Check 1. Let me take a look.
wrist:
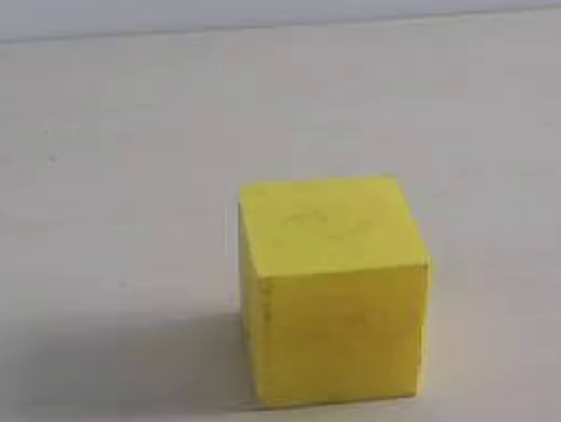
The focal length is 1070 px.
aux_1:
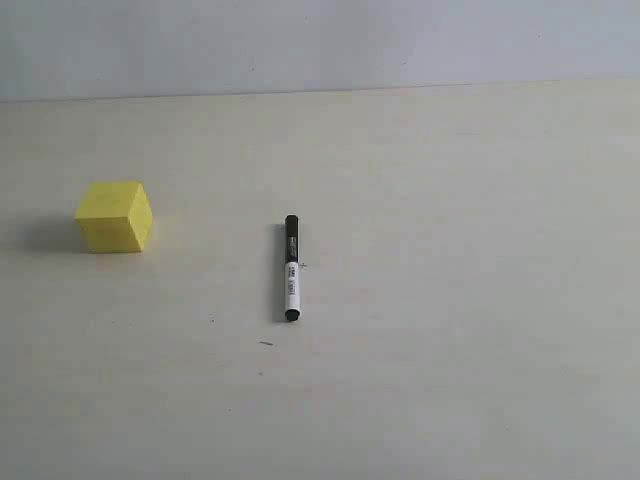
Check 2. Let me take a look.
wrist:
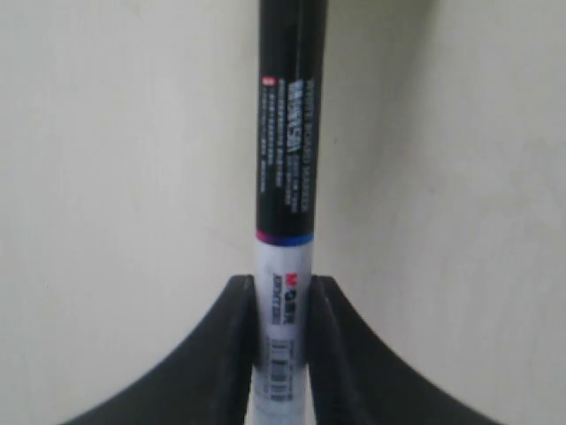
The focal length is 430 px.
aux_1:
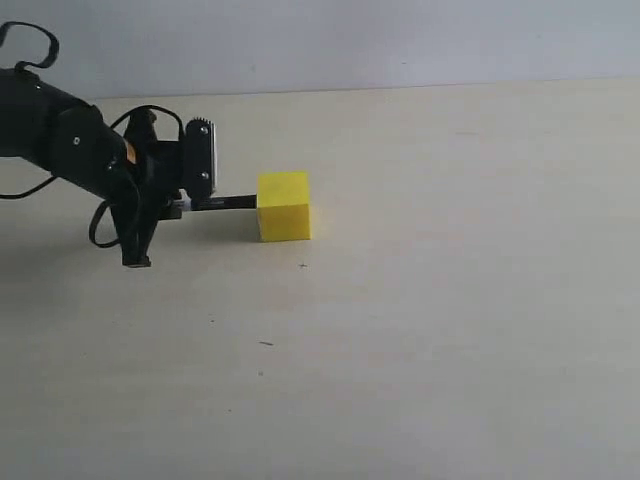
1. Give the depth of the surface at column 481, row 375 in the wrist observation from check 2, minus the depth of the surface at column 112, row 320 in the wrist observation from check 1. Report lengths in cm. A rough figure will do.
-28 cm
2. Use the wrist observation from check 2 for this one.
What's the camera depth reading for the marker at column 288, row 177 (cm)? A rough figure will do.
9 cm
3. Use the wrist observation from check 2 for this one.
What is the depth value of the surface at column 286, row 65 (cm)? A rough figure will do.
9 cm
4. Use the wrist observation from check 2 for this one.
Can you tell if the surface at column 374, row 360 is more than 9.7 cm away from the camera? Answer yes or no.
no
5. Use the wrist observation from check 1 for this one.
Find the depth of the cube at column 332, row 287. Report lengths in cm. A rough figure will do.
35 cm
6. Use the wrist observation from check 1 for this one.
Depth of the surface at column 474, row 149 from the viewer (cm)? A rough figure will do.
53 cm
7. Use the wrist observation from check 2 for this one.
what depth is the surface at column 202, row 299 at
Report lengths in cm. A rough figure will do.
20 cm
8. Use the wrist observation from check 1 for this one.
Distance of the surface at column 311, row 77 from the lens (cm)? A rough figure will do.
60 cm
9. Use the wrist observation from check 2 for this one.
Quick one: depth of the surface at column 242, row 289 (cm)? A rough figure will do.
10 cm
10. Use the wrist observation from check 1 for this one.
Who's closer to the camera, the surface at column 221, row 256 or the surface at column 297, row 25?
the surface at column 221, row 256
